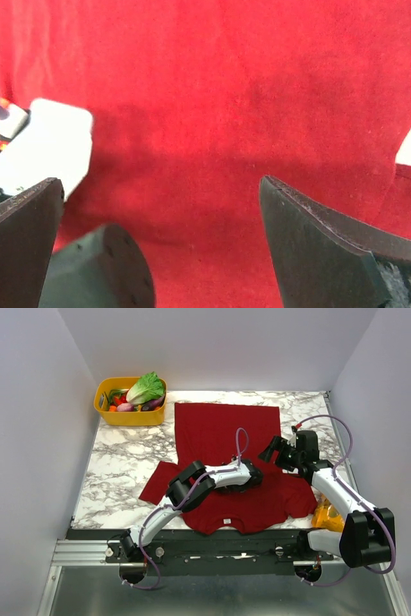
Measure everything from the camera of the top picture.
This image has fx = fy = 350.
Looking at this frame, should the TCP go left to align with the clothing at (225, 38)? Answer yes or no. No
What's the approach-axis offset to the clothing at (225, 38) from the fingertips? 113 mm
